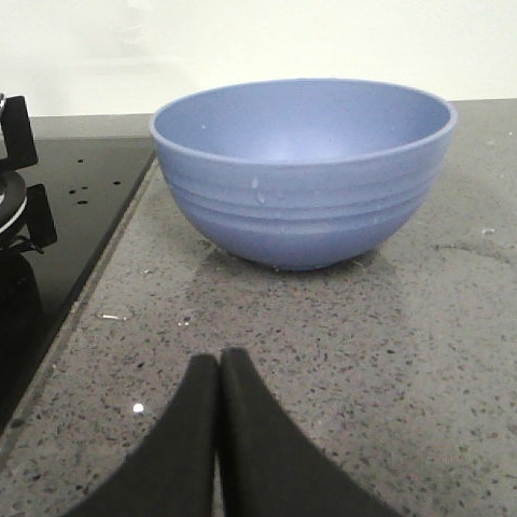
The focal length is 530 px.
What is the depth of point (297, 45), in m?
0.53
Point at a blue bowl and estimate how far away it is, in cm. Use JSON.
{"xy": [304, 173], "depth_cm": 20.2}
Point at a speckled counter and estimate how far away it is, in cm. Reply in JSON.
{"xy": [411, 357], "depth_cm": 21.2}
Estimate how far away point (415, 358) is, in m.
0.21
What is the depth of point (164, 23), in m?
0.52
